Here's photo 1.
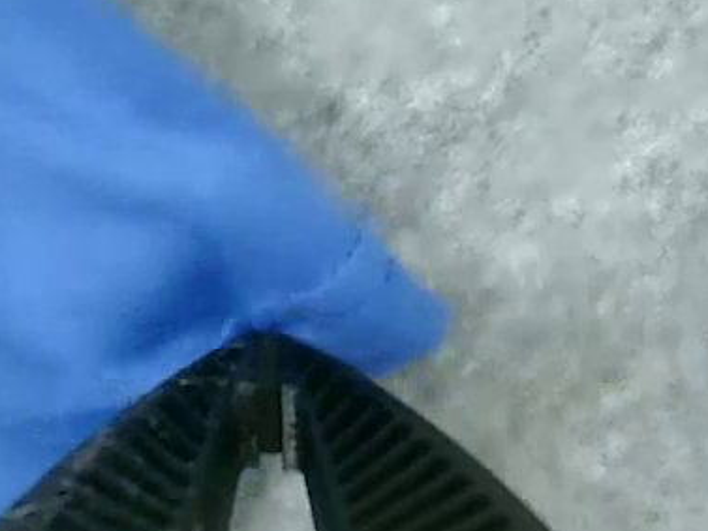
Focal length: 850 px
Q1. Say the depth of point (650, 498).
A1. Roughly 147 millimetres from the viewpoint.

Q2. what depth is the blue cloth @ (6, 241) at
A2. Maybe 118 millimetres.

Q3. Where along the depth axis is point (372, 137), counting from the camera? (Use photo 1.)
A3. Around 120 millimetres.

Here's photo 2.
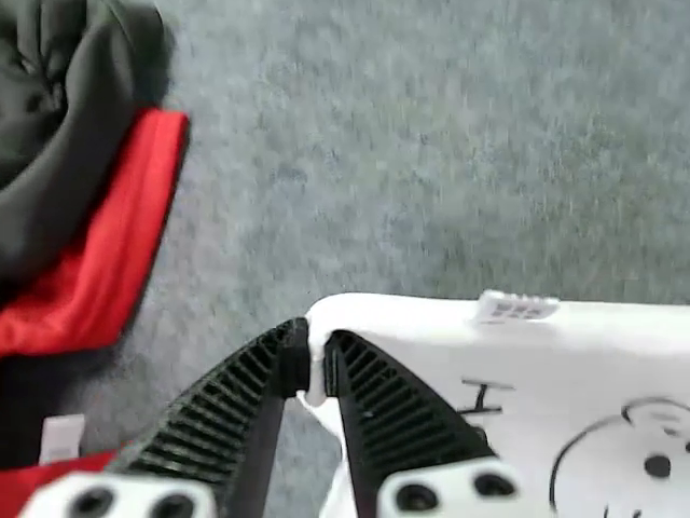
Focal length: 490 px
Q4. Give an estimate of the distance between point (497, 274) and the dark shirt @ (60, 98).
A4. Approximately 187 millimetres.

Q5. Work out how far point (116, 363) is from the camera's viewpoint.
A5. Roughly 211 millimetres.

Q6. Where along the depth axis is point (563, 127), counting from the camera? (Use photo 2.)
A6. It's about 207 millimetres away.

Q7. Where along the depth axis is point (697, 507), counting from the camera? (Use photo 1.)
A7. 149 millimetres, roughly.

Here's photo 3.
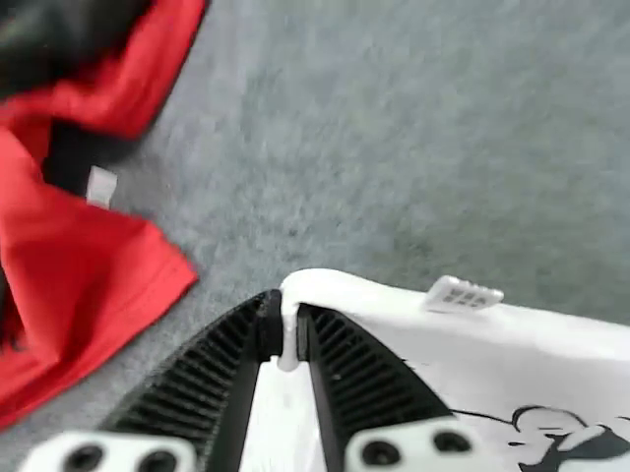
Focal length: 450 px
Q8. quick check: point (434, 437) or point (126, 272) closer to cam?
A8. Point (434, 437) sits closer.

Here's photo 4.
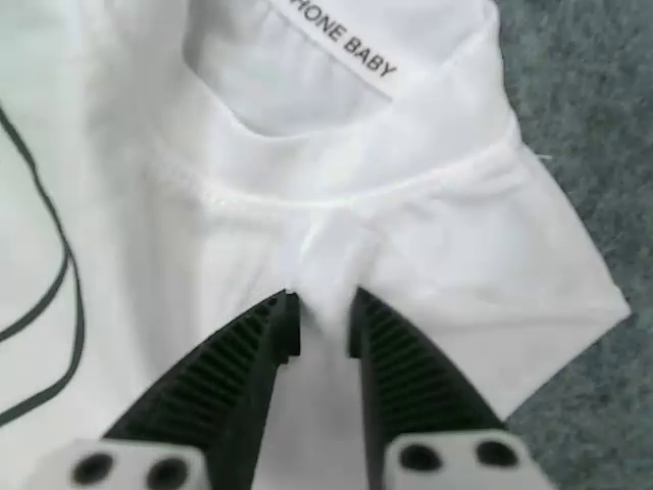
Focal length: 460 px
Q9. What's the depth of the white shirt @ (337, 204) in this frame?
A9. About 124 millimetres from the camera.

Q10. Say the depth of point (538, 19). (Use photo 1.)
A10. Close to 115 millimetres.

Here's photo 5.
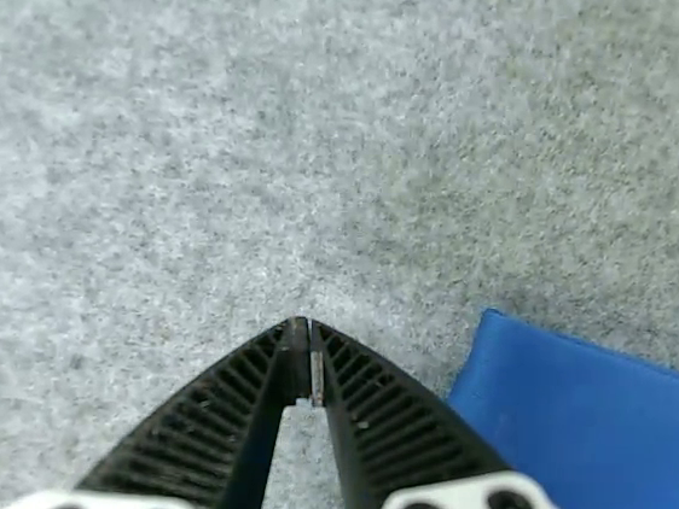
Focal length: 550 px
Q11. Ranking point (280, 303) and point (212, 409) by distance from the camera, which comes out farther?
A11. That's point (280, 303).

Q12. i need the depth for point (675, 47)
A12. Looks like 137 millimetres.

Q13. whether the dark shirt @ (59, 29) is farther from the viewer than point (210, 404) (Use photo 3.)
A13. Yes.

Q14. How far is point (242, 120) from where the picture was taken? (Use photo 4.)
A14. Maybe 121 millimetres.

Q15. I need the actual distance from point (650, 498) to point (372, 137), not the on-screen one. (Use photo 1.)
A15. ~79 millimetres

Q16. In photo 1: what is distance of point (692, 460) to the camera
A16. It's roughly 145 millimetres from the lens.

